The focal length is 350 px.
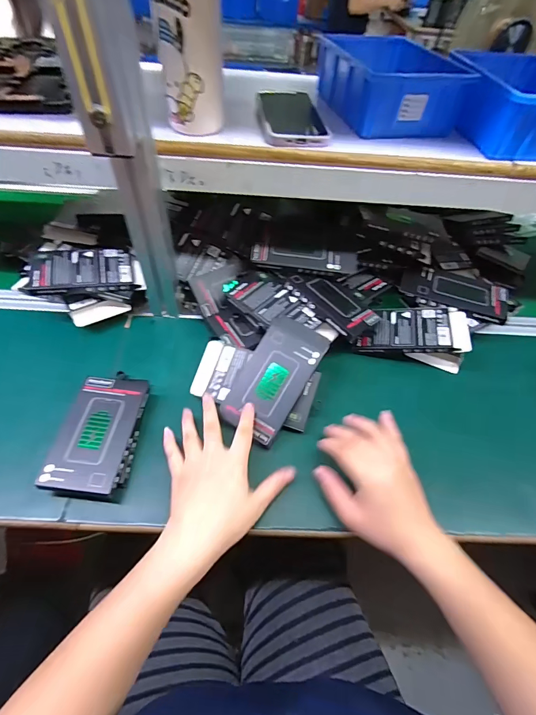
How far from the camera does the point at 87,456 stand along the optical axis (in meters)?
0.380

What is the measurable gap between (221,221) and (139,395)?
294mm

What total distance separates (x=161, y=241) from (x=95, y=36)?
8.11 inches

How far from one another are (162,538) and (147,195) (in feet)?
1.168

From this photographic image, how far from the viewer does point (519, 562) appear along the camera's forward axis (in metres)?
0.887

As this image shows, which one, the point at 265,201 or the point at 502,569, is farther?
the point at 502,569

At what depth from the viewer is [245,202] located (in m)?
0.546

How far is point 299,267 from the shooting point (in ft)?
1.691

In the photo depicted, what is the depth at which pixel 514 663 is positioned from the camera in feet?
0.960

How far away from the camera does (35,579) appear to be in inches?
24.95

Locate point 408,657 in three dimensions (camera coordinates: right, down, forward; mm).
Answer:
(343, 730, 861)

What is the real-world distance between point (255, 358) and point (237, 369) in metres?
0.029

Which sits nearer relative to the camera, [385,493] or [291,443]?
[385,493]

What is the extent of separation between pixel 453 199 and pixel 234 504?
3.943 ft

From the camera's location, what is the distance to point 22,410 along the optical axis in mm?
620

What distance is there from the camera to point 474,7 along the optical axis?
1104 millimetres

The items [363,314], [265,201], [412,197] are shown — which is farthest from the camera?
[412,197]

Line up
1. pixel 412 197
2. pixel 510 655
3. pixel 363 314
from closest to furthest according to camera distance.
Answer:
pixel 510 655 < pixel 363 314 < pixel 412 197

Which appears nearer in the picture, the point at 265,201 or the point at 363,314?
the point at 363,314

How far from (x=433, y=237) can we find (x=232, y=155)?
0.340 meters

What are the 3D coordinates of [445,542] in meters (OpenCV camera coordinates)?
(0.174, 0.181, 0.346)

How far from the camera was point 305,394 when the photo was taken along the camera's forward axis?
0.438 metres

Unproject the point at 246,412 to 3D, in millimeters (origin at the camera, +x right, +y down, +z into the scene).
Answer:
(-25, 64, 414)
